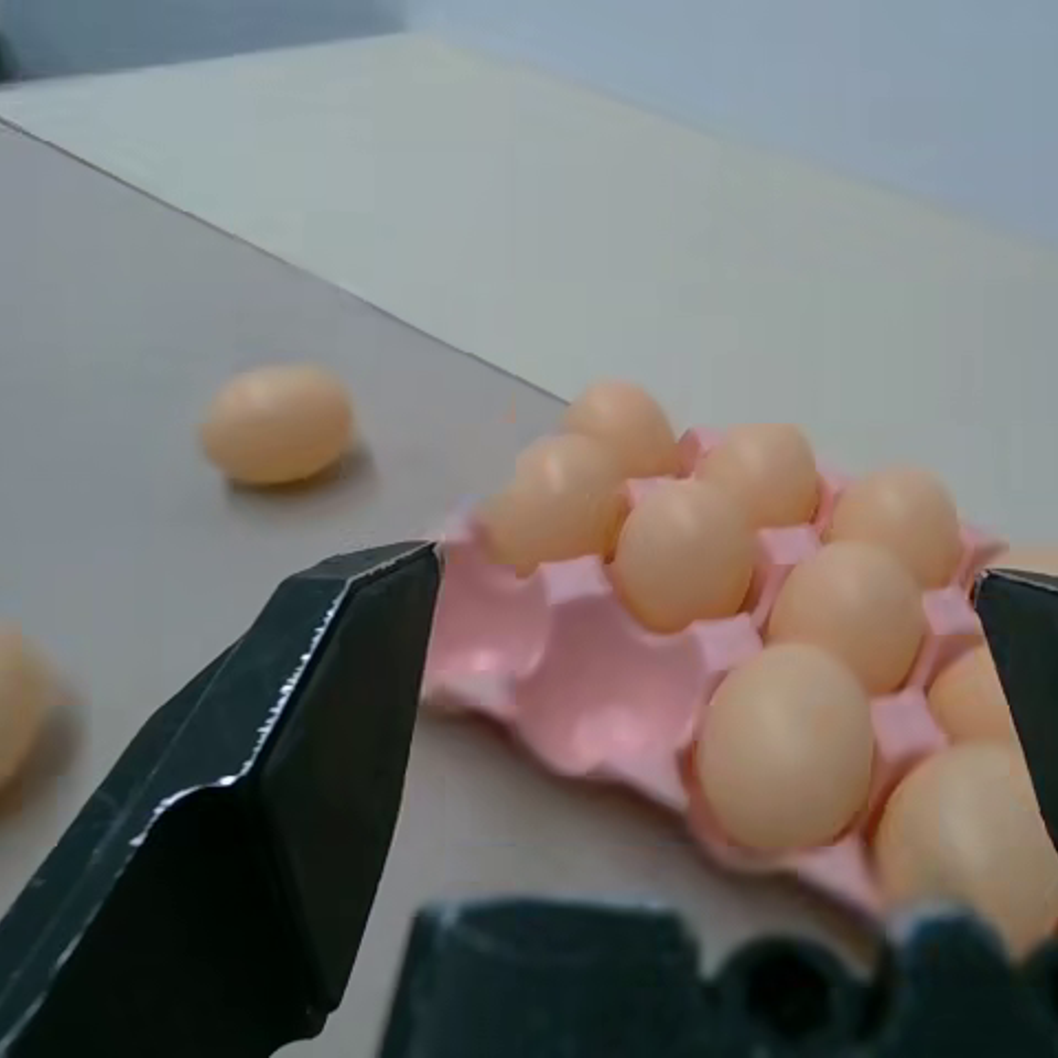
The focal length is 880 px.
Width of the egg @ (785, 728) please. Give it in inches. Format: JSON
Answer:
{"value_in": 1.5}
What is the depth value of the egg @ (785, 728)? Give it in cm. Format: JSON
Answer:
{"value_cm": 18.8}
